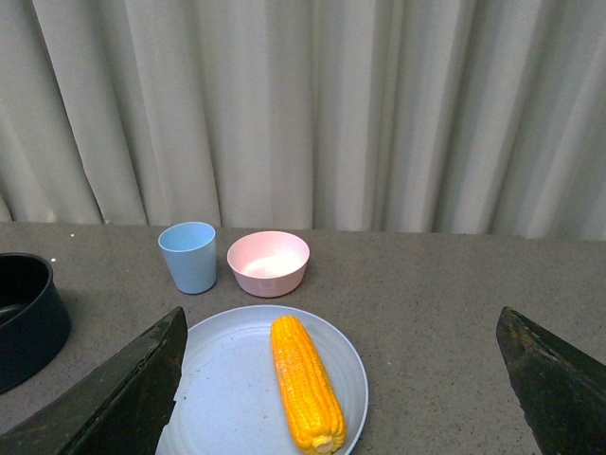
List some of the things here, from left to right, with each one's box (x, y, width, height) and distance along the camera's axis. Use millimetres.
1. white curtain: [0, 0, 606, 240]; 594 mm
2. black pot: [0, 253, 71, 140]; 410 mm
3. white plate: [156, 305, 212, 150]; 387 mm
4. blue cup: [158, 222, 58, 72]; 559 mm
5. pink bowl: [227, 231, 83, 67]; 599 mm
6. yellow corn cob: [271, 316, 76, 139]; 318 mm

